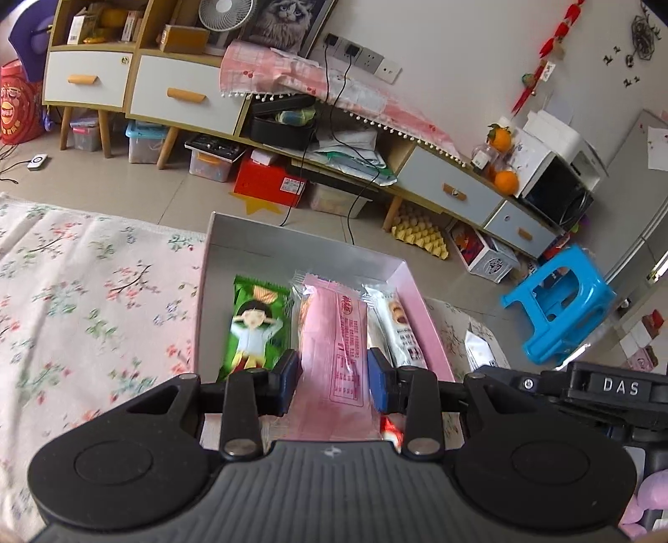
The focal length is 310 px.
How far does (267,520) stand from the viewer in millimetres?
40

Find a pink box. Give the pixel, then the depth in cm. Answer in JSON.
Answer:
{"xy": [292, 246], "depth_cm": 34.7}

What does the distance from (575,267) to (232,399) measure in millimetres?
1359

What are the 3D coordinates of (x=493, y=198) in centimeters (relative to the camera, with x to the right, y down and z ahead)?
(63.6, -33.5, 107.2)

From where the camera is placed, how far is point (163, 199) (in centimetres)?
81.0

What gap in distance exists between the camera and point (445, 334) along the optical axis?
15.98 inches

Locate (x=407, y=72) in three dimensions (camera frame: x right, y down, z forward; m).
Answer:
(0.288, -0.799, 0.950)

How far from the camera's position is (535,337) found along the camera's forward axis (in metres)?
1.071

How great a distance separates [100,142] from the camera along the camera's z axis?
0.782 meters

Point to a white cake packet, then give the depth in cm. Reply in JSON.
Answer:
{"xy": [401, 334], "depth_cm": 32.6}

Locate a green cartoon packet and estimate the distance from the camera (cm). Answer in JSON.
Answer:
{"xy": [254, 325], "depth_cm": 22.9}

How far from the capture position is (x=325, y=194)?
103.6 cm

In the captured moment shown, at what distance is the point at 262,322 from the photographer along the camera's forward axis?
23.4 centimetres

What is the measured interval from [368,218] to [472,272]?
0.553 m

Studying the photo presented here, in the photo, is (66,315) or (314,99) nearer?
(66,315)

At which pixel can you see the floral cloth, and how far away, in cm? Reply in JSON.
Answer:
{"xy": [84, 300], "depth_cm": 21.0}

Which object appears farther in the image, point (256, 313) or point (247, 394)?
point (256, 313)

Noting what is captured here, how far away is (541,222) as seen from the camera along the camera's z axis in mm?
1167

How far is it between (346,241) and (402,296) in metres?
0.676

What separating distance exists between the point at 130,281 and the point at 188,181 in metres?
0.791

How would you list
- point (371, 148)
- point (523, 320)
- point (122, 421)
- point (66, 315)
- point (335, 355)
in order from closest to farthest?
point (122, 421)
point (335, 355)
point (66, 315)
point (371, 148)
point (523, 320)

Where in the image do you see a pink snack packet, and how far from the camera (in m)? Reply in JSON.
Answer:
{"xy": [334, 334], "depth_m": 0.151}

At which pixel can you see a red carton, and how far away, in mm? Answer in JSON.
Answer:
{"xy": [272, 181], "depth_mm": 951}
